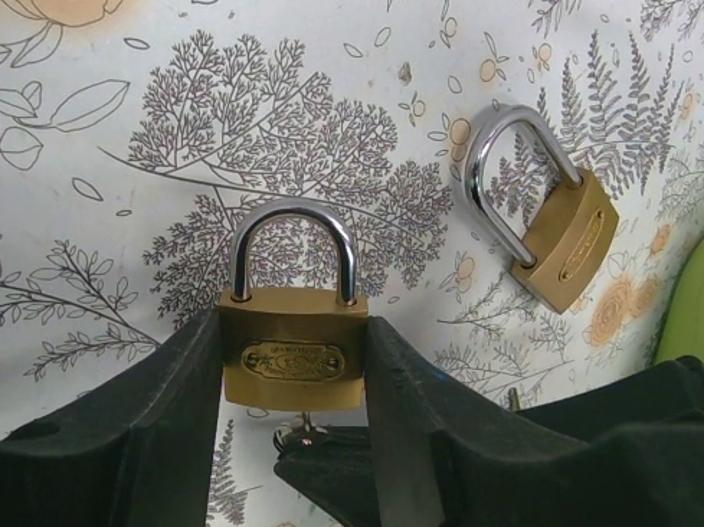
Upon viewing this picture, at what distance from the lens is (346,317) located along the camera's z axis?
13.7 cm

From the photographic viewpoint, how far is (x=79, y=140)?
129mm

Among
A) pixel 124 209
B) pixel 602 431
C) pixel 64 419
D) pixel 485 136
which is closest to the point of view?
pixel 64 419

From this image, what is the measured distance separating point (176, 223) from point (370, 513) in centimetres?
10.6

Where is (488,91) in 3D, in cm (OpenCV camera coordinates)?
(5.1, -6.4, 21.5)

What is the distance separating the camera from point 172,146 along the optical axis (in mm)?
144

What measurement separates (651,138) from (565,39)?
0.350 feet

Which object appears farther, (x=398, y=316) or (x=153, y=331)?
(x=398, y=316)

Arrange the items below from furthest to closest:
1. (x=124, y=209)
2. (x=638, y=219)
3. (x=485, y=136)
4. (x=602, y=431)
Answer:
(x=638, y=219)
(x=485, y=136)
(x=602, y=431)
(x=124, y=209)

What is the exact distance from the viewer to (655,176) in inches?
12.87

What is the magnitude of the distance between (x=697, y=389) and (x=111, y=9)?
0.597ft

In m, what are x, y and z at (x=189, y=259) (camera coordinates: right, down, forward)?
(-0.047, -0.001, 0.158)

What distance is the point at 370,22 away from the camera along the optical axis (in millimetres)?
171

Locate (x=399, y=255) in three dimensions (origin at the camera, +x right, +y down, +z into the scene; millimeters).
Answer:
(17, -3, 215)

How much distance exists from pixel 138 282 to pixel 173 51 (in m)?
0.062

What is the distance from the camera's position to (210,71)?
0.144 meters

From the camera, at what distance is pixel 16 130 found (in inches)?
4.69

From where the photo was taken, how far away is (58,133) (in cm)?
12.5

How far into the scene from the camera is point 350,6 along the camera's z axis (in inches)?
6.46

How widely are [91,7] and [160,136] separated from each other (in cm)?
3.3

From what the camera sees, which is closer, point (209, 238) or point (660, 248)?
point (209, 238)

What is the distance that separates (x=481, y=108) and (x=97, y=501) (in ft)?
0.645
